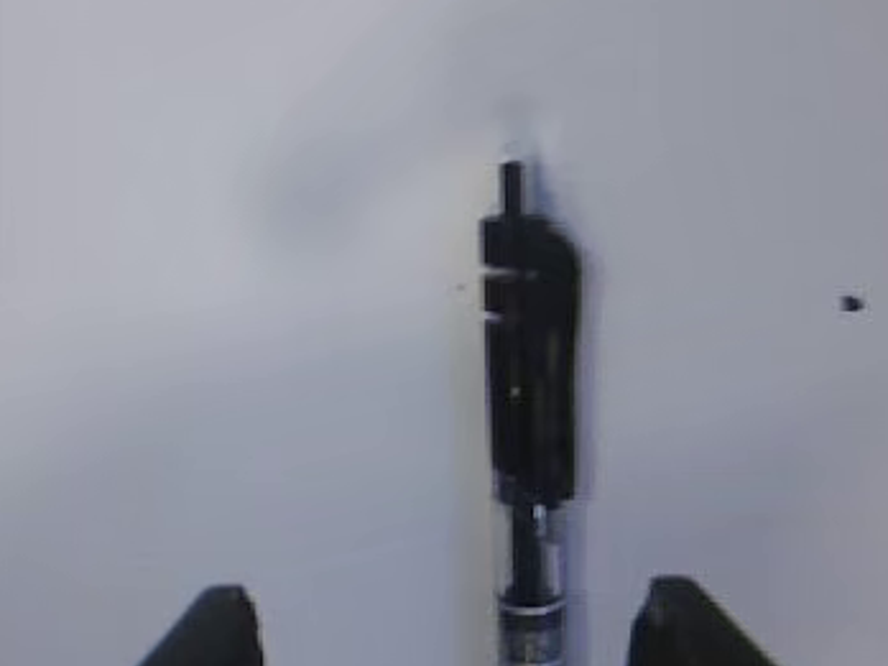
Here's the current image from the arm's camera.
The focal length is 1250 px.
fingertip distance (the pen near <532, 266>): 9 cm
